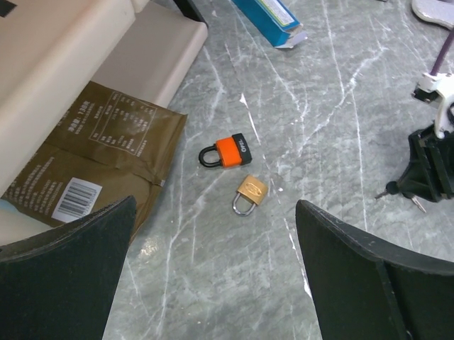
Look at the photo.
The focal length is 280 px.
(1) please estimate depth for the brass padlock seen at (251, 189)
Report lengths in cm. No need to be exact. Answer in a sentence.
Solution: The depth of the brass padlock seen at (251, 189) is 39cm.
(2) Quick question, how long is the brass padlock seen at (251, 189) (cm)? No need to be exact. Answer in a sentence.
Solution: The maximum extent of the brass padlock seen at (251, 189) is roughly 6cm.
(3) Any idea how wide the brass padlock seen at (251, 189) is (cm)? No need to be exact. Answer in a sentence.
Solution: Side to side, the width of the brass padlock seen at (251, 189) is about 4cm.
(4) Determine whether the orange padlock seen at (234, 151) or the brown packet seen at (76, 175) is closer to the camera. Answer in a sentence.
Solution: Looking at the orange padlock seen at (234, 151) and the brown packet seen at (76, 175), what sits nearer the lens is the brown packet.
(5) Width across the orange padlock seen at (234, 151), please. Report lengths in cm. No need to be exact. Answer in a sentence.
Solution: The orange padlock seen at (234, 151) has a width of 4cm.
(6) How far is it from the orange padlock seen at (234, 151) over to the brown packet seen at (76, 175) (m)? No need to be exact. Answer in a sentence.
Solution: The Euclidean distance from the orange padlock seen at (234, 151) to the brown packet seen at (76, 175) measures 0.20m.
